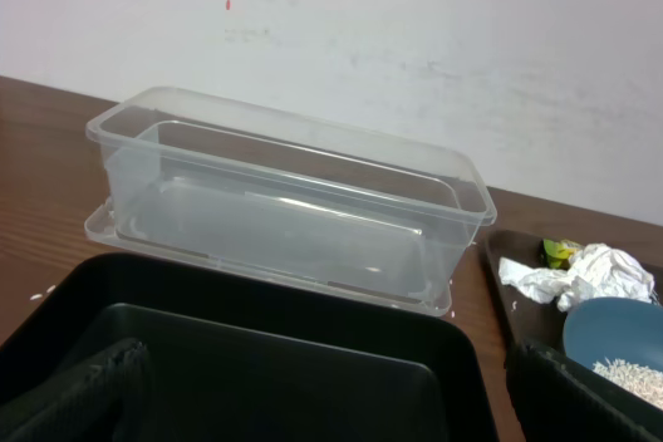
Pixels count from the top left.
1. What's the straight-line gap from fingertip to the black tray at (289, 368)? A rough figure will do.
around 8 inches
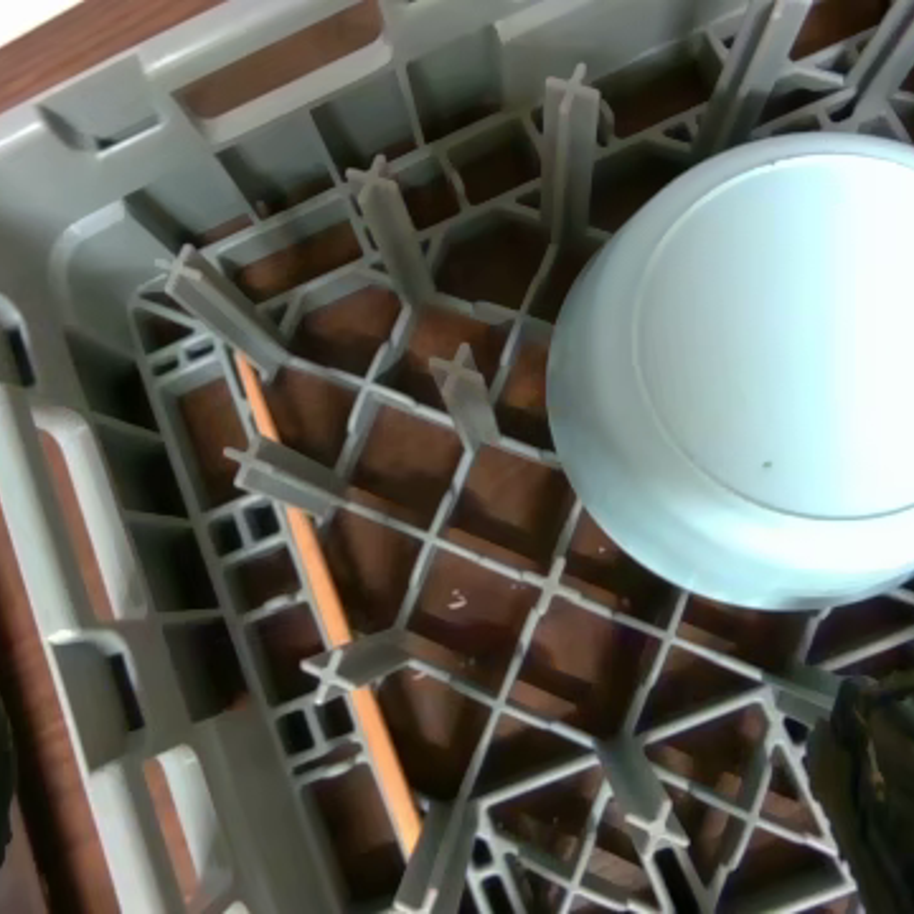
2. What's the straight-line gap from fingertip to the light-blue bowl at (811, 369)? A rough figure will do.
around 5 inches
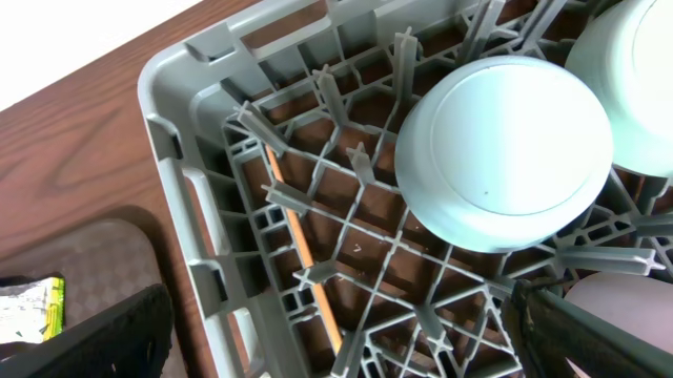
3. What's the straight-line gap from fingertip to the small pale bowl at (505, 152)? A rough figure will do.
around 5 inches
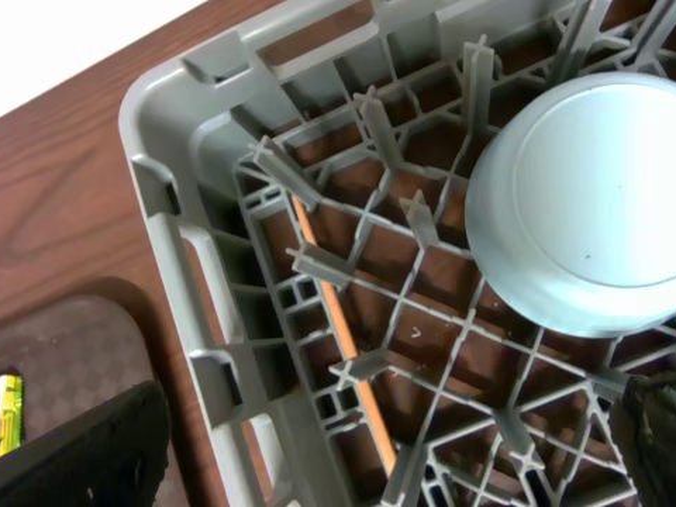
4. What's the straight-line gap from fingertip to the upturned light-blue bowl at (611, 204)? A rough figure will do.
around 5 inches
